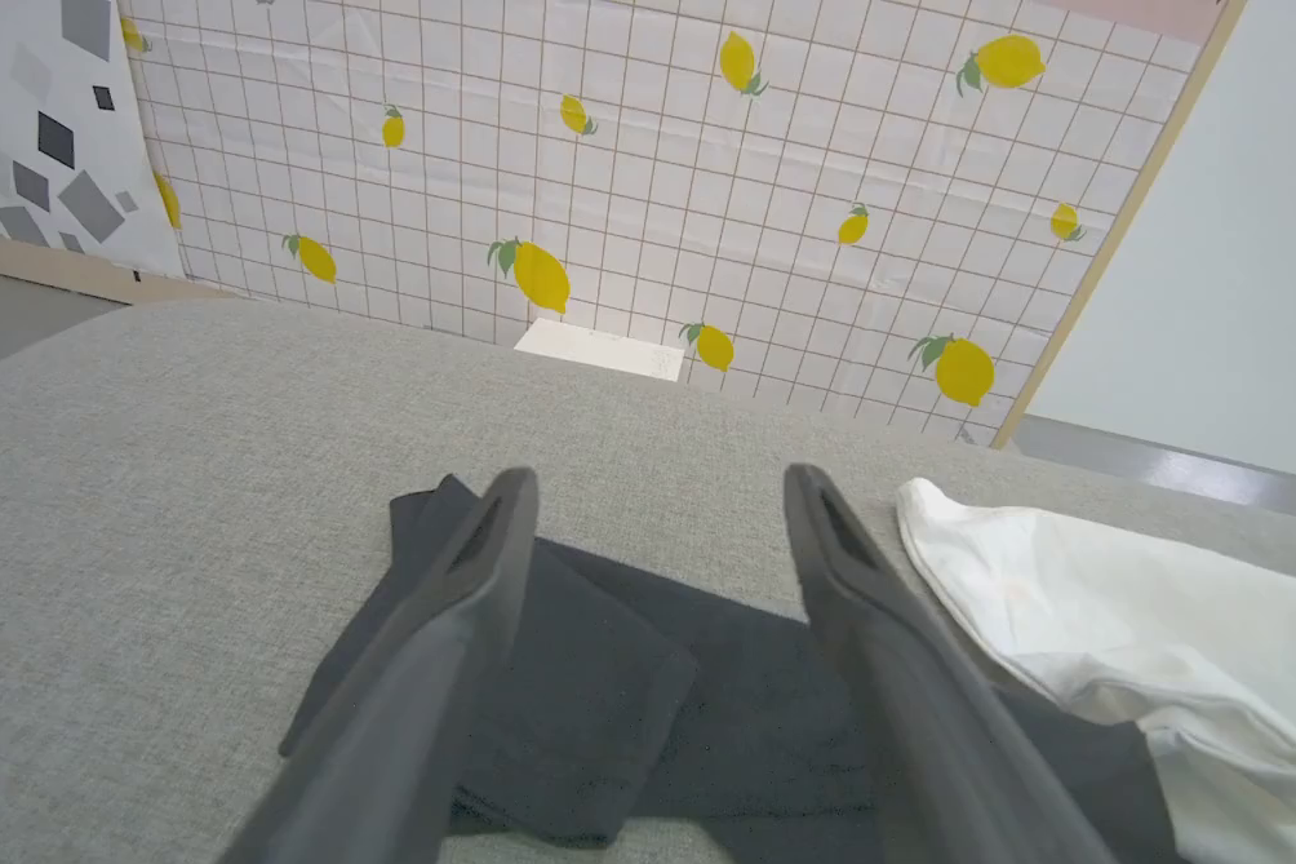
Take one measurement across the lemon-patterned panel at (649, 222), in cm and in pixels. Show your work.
Physical size: about 127.3 cm
Edge pixels: (185, 222), (1115, 222)
Size in the image = 1115 - 185 = 930 px
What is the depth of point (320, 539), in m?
0.24
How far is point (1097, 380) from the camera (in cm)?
103.1
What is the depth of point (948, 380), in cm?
87.9
